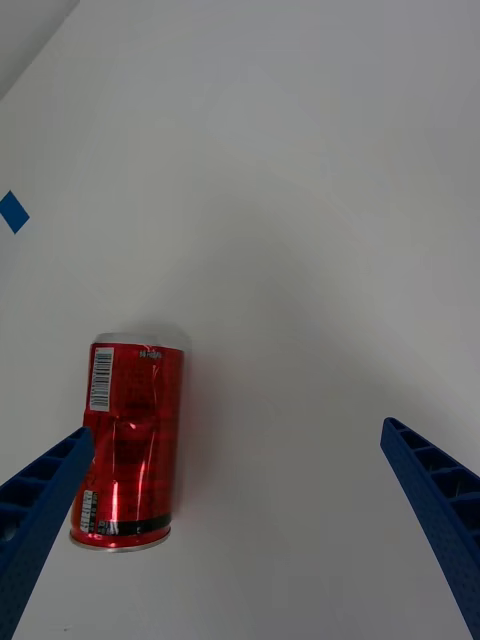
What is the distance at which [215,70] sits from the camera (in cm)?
27.3

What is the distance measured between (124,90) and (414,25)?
0.666 feet

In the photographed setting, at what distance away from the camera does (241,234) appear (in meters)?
0.244

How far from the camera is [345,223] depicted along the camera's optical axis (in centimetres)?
22.4

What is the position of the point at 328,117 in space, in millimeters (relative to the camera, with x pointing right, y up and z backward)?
(57, 126, -239)

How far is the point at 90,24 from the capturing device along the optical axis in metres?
0.324

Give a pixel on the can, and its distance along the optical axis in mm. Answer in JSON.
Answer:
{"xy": [131, 446], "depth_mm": 192}

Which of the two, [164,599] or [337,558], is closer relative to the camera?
[337,558]

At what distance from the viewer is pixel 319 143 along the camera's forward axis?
0.780 ft

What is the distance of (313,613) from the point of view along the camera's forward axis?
0.194m

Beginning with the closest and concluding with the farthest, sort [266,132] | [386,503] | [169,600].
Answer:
[386,503], [169,600], [266,132]

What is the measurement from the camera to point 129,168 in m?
0.283

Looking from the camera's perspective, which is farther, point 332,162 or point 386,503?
point 332,162

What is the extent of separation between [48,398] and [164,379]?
0.382 feet

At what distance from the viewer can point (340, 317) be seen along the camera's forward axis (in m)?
0.215

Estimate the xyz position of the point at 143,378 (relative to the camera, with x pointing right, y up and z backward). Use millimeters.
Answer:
(-46, -28, -198)

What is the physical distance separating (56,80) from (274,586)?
40.1 cm

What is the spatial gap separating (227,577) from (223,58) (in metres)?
0.330
